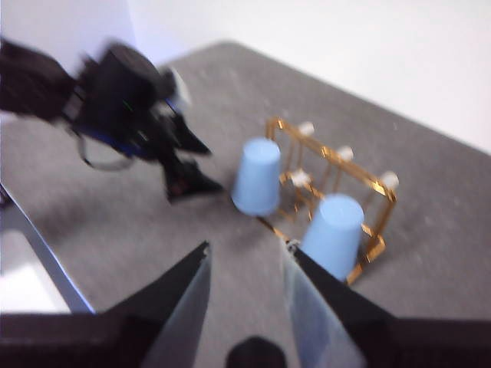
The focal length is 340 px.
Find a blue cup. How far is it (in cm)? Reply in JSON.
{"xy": [256, 188], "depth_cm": 53.4}
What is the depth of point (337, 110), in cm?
85.5
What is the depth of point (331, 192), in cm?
66.2
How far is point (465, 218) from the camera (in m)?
0.624
